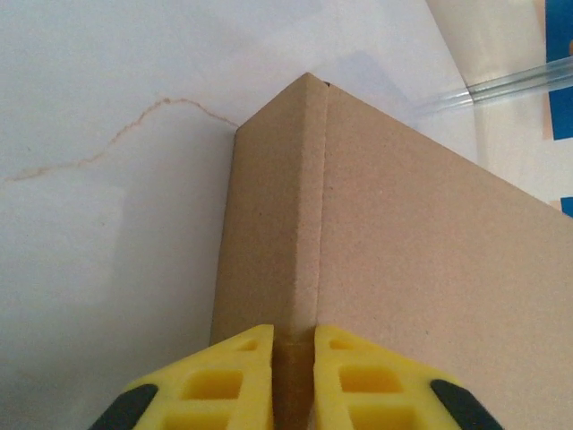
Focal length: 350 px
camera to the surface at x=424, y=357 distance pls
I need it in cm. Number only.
12.7

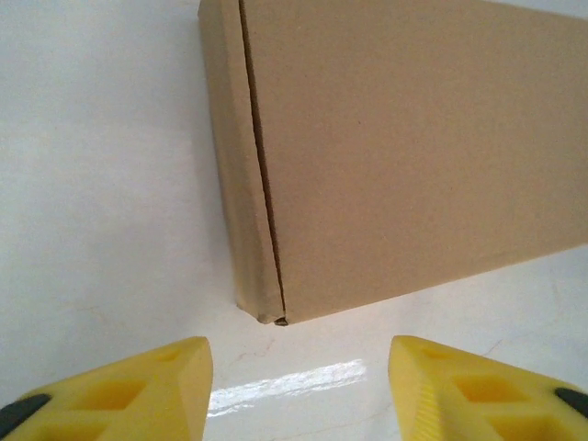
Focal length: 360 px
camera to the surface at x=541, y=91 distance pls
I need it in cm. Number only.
23.2

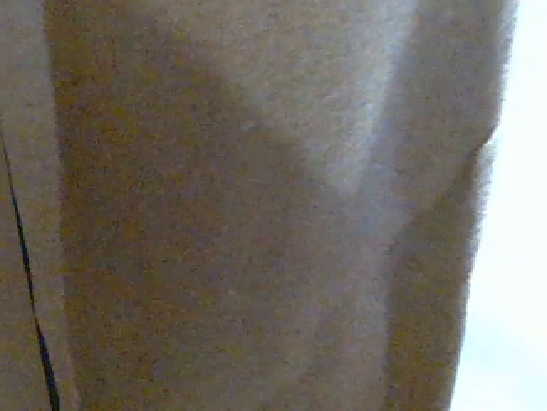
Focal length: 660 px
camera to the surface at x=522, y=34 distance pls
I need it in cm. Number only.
20.1

